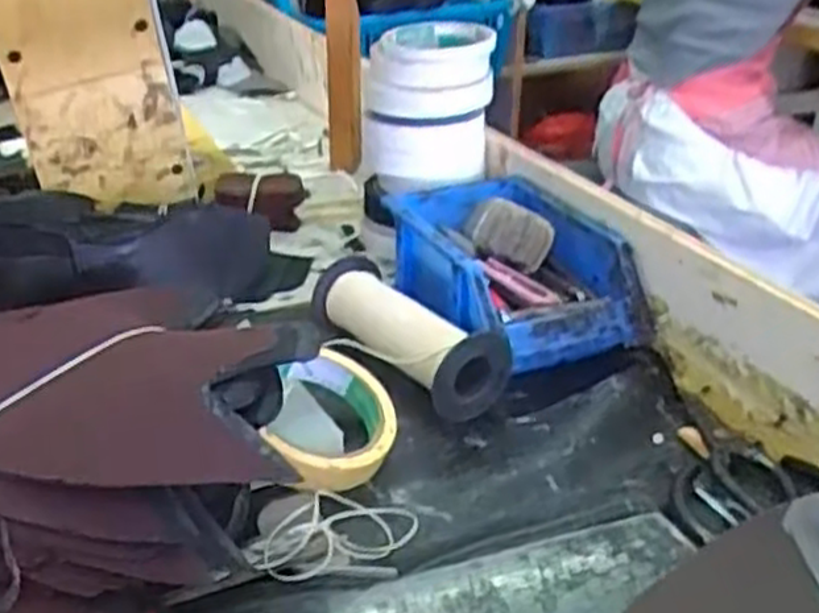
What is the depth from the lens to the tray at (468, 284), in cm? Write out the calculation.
Edge pixels: (394, 282), (641, 284)
Physical span parallel to the image plane: about 17.6 cm
Span in the image = sqrt((641 - 394)^2 + (284 - 282)^2) = 247 px
Focal length: about 930 px
Distance = focal length * physical span / span in the image = 930 * 17.6 / 247 = 66.3 cm
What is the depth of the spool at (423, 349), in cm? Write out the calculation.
Edge pixels: (314, 288), (503, 392)
Physical span parallel to the image plane: about 14.2 cm
Span in the image = sqrt((503 - 314)^2 + (392 - 288)^2) = 216 px
Distance = focal length * physical span / span in the image = 930 * 14.2 / 216 = 61.1 cm
